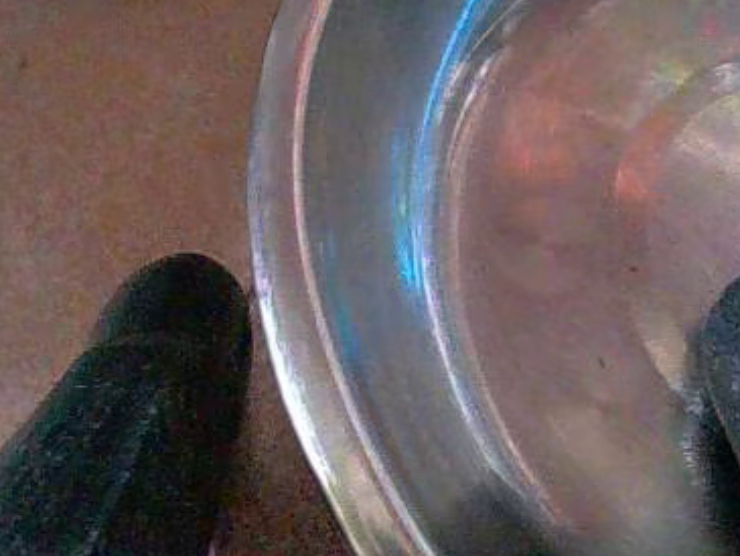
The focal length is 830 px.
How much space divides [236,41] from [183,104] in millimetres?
19

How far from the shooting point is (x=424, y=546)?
0.066 meters

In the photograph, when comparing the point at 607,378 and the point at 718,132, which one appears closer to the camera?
the point at 607,378

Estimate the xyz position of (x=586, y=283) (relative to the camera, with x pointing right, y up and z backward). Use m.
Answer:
(0.031, -0.001, -0.112)

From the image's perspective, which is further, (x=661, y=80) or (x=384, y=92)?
(x=661, y=80)

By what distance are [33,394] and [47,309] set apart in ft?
0.045

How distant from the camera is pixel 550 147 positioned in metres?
0.122

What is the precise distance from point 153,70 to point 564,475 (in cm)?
10.2

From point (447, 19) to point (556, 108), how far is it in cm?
2.2

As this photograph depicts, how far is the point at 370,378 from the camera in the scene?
0.256 feet

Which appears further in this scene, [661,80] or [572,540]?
[661,80]

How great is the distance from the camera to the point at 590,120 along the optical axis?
125 millimetres

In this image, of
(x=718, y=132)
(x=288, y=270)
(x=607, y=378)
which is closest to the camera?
(x=288, y=270)

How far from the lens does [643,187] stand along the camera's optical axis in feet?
0.397

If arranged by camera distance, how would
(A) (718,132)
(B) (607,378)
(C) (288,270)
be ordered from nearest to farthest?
(C) (288,270)
(B) (607,378)
(A) (718,132)

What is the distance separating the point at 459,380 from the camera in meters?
0.099

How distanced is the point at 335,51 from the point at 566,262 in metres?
0.044

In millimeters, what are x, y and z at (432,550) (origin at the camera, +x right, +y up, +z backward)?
(5, -22, -66)

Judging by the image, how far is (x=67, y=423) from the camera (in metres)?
0.070

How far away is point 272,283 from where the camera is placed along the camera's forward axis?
0.078 m

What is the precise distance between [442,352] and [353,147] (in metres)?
0.027

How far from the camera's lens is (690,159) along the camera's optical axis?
0.124 metres

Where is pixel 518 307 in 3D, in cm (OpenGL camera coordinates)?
(2.0, -0.4, -10.8)
